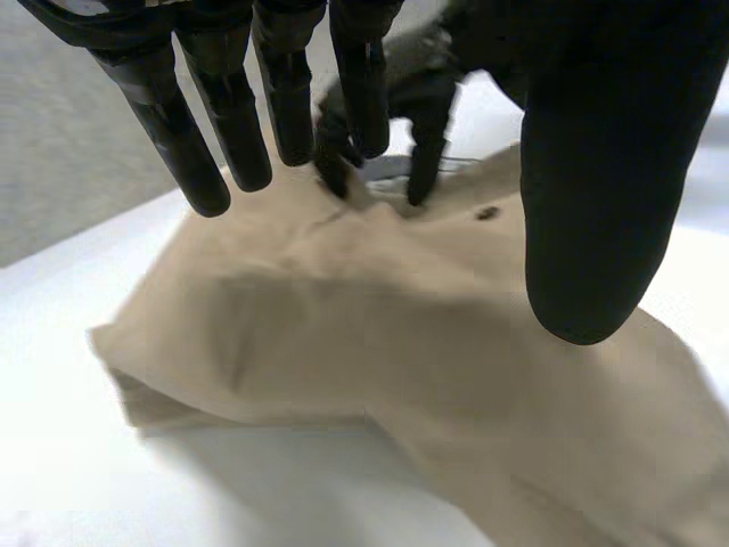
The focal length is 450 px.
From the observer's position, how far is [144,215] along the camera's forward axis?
70.3 cm

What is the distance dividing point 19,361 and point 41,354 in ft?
0.069

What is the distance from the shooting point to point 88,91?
26.34 inches

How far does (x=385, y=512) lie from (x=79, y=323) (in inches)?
15.50

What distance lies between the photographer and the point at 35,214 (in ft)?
2.215

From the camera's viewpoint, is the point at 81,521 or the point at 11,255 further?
the point at 11,255

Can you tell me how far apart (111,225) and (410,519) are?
679 mm

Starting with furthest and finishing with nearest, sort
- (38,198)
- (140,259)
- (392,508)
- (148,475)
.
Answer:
(38,198)
(140,259)
(148,475)
(392,508)

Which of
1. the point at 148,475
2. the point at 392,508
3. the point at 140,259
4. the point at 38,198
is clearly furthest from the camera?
the point at 38,198

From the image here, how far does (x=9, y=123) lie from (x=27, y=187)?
90mm

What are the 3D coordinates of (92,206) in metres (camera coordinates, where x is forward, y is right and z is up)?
(0.717, -0.441, 0.114)

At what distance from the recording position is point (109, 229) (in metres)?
0.690

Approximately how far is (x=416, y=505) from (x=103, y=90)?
2.437 ft

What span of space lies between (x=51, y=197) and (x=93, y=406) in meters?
0.491

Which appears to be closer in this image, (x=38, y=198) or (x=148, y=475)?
(x=148, y=475)

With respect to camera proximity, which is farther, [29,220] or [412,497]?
[29,220]

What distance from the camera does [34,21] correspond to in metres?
0.612

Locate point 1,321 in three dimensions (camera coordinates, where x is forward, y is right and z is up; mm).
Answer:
(501, -411, -51)

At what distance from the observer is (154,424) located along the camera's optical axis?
0.988ft

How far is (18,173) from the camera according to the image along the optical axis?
649 millimetres

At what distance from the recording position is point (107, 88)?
2.235 ft

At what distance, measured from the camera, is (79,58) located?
651 mm

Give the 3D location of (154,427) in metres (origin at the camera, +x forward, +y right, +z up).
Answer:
(0.301, -0.143, -0.102)
